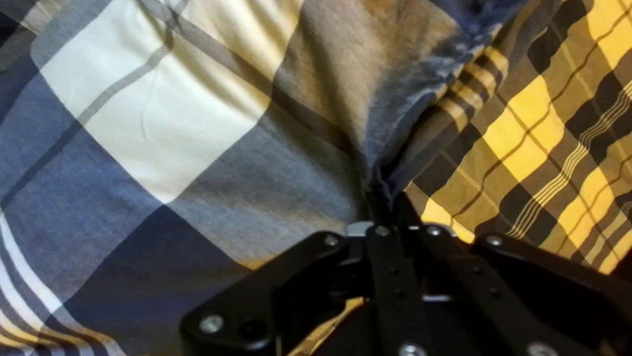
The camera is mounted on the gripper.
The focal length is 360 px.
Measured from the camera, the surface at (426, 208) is 70.2 cm away.
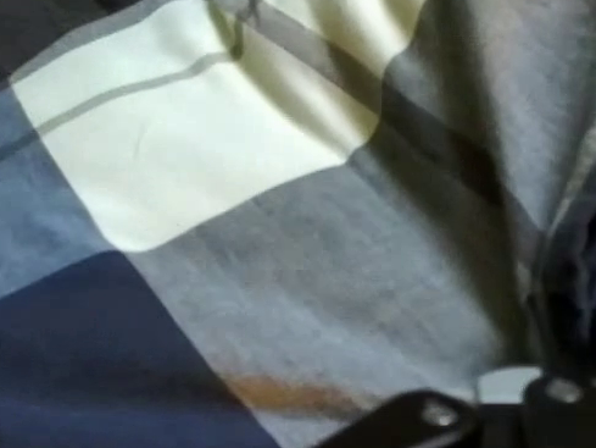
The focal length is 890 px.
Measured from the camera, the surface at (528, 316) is 15.4 cm away.
